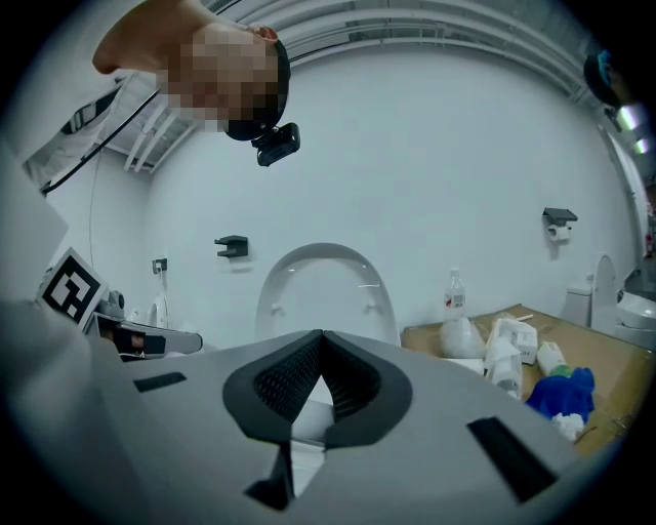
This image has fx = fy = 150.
<question>The spot at (239, 154) or the lid located at (326, 283): which one is nearer the camera?</question>
<answer>lid located at (326, 283)</answer>
<question>Find the distance between the spot at (415, 321) and the camera. Use metres. Number only.</question>
<answer>0.522</answer>
